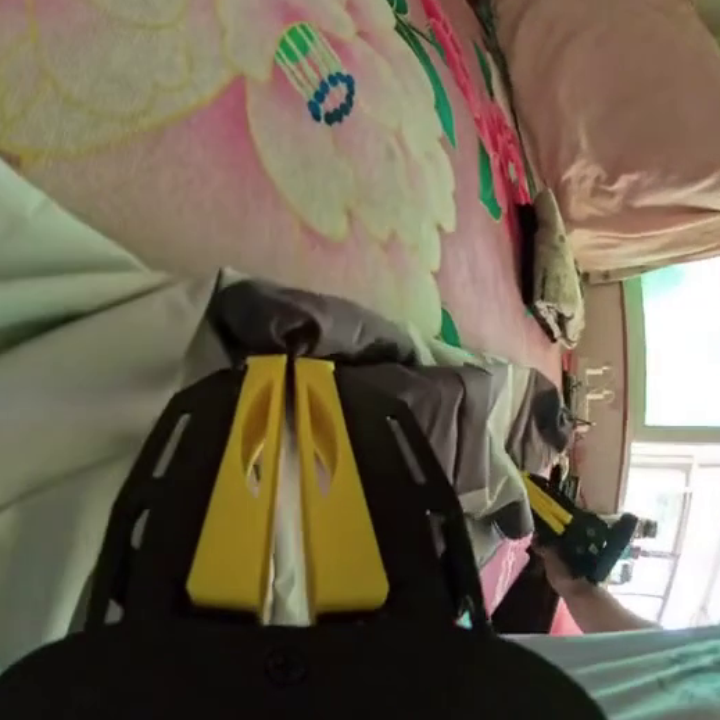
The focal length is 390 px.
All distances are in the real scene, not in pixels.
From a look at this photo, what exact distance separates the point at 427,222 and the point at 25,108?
17.20 inches

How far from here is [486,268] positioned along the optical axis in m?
0.675

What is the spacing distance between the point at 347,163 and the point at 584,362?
4.750 ft

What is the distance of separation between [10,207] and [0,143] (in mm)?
62

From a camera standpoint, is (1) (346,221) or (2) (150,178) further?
(1) (346,221)

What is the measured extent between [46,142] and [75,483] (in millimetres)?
168

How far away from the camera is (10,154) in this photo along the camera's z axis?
0.120 metres

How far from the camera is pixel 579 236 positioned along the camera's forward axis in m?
1.211

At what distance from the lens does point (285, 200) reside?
0.900ft

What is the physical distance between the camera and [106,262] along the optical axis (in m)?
0.144

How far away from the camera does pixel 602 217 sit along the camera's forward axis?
3.858ft

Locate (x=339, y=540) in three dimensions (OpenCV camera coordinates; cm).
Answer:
(-0.3, 3.5, 7.1)

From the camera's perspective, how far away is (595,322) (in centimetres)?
160.4

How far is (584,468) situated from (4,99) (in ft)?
6.939

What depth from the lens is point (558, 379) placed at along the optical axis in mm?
1323

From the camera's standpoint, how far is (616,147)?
1.059 m

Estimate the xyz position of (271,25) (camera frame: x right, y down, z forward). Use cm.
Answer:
(-6.7, -30.5, 27.2)

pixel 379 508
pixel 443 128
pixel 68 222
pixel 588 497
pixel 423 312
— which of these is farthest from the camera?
pixel 588 497

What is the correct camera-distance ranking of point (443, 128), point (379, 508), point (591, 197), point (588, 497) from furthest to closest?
1. point (588, 497)
2. point (591, 197)
3. point (443, 128)
4. point (379, 508)

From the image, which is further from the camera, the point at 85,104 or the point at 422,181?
the point at 422,181

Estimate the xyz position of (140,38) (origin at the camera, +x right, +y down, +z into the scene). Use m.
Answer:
(-0.131, -0.211, 0.173)

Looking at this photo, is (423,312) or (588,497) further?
(588,497)

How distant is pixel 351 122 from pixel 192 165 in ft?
0.713
